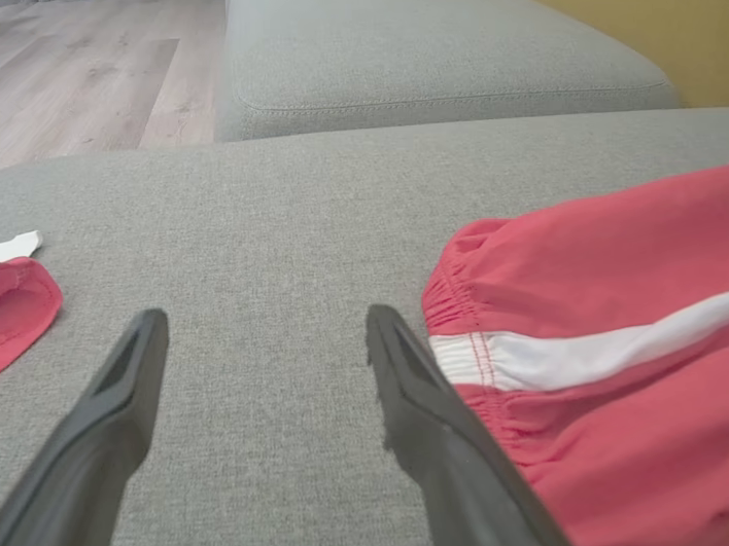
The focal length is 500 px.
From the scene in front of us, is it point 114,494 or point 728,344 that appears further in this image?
point 728,344

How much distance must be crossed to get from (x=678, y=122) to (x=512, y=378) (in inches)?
13.65

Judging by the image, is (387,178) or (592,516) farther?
(387,178)

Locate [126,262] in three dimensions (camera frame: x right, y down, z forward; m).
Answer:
(-0.129, -0.006, 0.257)

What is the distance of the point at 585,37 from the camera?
2.352 ft

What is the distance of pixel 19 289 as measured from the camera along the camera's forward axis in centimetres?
22.5

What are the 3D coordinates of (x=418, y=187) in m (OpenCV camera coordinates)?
(0.032, -0.053, 0.324)

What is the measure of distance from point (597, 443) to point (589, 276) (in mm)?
69

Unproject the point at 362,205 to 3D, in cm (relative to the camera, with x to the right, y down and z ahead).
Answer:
(-0.2, -4.1, 30.6)

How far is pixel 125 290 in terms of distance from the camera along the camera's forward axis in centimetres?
23.9

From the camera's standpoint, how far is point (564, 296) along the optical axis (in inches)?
7.76

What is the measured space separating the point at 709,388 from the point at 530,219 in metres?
0.08

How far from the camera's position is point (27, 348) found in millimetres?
205

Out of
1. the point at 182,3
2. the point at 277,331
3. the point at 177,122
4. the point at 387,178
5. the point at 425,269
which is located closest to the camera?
the point at 277,331

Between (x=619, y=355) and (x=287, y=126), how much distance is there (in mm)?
466

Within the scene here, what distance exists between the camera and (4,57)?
1.93 meters

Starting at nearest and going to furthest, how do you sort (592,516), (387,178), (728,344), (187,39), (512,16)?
(592,516)
(728,344)
(387,178)
(512,16)
(187,39)

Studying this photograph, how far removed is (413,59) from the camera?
2.053 feet

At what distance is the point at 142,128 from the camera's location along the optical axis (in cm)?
133.2

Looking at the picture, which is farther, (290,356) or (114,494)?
(290,356)

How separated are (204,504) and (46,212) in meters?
0.24

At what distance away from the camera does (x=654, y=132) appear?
1.335ft

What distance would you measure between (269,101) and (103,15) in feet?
8.72
